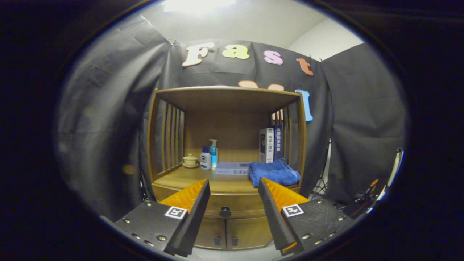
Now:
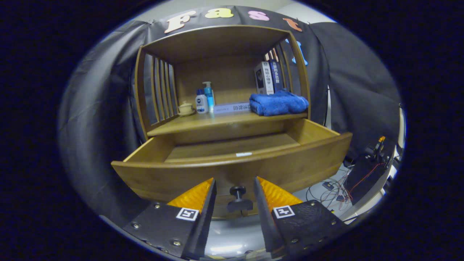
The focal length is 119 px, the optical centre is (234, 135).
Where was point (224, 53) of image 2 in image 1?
[234, 110]
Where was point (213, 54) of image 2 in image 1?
[223, 110]
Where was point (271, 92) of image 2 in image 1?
[270, 160]
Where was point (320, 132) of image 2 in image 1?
hidden
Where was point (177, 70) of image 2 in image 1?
[187, 118]
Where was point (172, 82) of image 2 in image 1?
[181, 131]
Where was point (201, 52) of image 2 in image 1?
[212, 107]
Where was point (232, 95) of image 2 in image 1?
[234, 154]
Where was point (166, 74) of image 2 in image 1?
[177, 122]
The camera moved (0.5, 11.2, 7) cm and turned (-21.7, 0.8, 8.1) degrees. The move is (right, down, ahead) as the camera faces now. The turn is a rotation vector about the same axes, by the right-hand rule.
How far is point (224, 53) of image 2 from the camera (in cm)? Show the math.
In image 1: (234, 110)
Lens distortion: too large to triangulate
Depth ≈ 49.3 cm
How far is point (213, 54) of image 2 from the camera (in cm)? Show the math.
In image 1: (223, 110)
Lens distortion: too large to triangulate
Depth ≈ 49.5 cm
